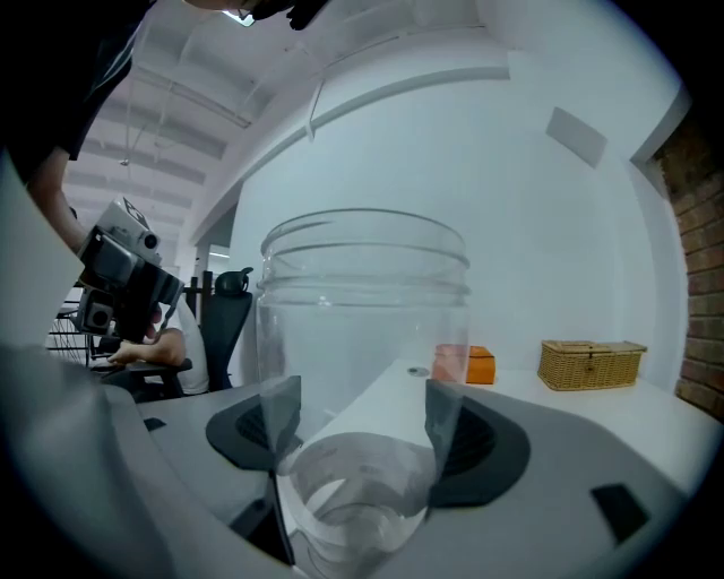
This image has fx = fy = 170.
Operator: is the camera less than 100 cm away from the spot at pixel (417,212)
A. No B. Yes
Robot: B
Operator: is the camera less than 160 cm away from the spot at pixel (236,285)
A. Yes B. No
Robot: A
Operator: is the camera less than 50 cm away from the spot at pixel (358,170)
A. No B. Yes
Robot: A
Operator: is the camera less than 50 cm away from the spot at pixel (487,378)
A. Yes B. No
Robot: A
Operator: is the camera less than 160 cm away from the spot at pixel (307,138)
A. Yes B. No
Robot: A
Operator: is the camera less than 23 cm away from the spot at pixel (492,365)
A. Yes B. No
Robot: B
